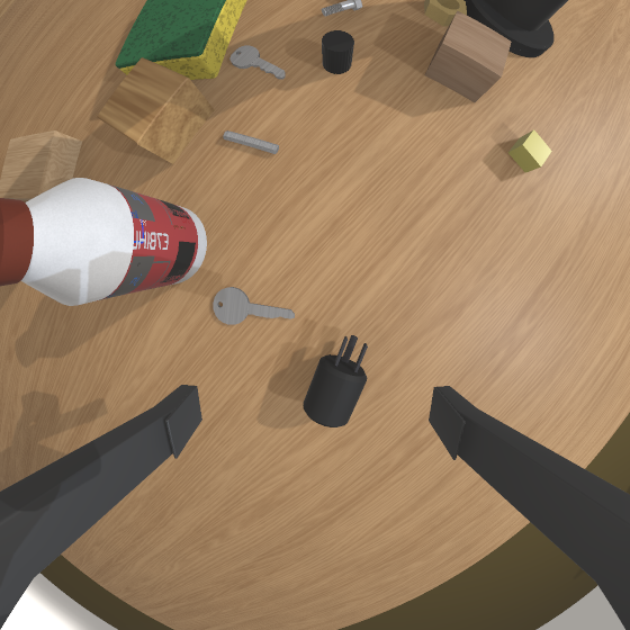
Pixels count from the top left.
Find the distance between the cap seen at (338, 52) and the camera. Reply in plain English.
The cap seen at (338, 52) has a depth from the camera of 5.6 inches.
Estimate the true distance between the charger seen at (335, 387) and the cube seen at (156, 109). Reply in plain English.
Measured point to point, the charger seen at (335, 387) and the cube seen at (156, 109) are 7.7 inches apart.
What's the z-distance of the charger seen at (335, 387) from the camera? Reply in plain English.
From the lens, the charger seen at (335, 387) is about 6.8 inches away.
